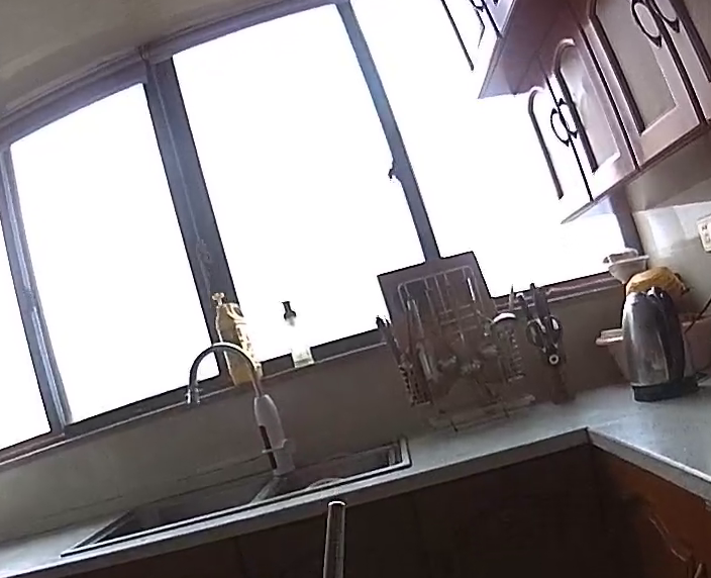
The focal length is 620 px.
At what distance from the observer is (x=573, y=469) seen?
3.559ft

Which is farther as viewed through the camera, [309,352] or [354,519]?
[309,352]

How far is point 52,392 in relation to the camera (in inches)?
76.34

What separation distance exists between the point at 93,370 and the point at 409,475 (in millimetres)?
1309

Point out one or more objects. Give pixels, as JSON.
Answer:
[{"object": "metal chopstick", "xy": [333, 554]}]

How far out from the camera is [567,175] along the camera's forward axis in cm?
164.7

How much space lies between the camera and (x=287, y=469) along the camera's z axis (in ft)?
5.040

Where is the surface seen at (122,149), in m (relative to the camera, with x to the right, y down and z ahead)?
(-0.790, -0.529, 2.055)

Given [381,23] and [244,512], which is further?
[381,23]

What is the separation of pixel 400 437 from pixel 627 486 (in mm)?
748

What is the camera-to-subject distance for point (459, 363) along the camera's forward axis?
4.951 ft

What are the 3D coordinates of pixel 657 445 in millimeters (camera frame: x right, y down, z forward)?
(453, 205, 829)

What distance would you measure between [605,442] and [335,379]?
85.3 centimetres

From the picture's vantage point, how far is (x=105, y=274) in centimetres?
200.5

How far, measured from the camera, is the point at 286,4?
6.697 ft

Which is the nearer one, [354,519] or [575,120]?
[354,519]

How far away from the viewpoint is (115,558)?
1.115m

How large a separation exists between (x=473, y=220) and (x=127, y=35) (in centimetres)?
132.3
